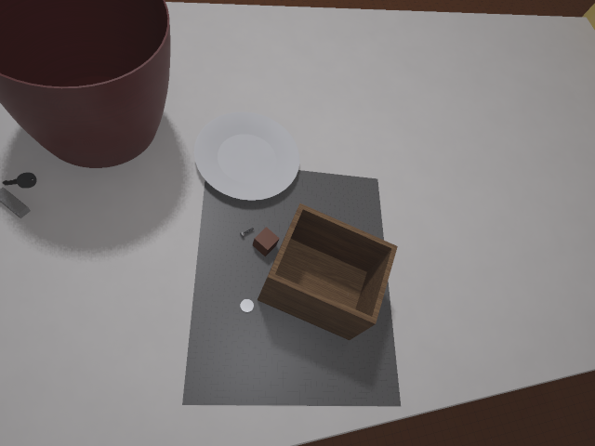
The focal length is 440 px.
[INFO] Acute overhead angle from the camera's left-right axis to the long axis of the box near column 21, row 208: 36°
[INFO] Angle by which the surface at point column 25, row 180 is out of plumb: 90°
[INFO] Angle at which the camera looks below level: 61°
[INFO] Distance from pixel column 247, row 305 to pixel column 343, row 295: 15.4 cm
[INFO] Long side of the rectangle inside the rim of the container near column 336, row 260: 14.2 cm
